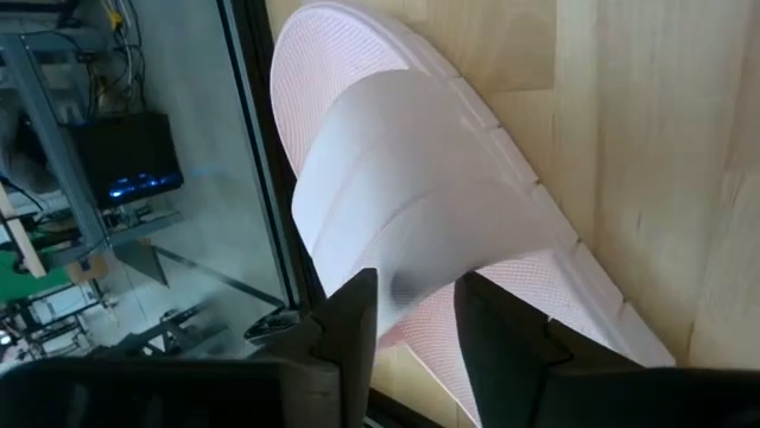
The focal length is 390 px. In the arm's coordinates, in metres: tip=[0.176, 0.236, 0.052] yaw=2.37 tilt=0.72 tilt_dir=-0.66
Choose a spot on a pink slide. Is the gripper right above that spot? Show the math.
Pink slide: at (423, 203)
Spot straight below the gripper: (419, 284)
Offset right in the image ≈ -0.005 m
Offset up in the image ≈ 0.020 m
Image right, in the arm's axes = (cos(yaw), sin(yaw)) = (cos(2.37), sin(2.37)) = (-0.717, 0.697)
Image up, in the arm's axes = (-sin(yaw), cos(yaw)) = (-0.697, -0.717)
Move = offset right · image right + offset up · image up = -0.005 · (-0.717, 0.697) + 0.020 · (-0.697, -0.717) = (-0.010, -0.018) m
Goal = tip + move = (0.176, 0.236) + (-0.010, -0.018) = (0.166, 0.218) m
Length of the move = √((-0.010)² + (-0.018)²) = 0.021 m
Lined up (within 0.02 m)? 0.021 ≥ 0.02, so no
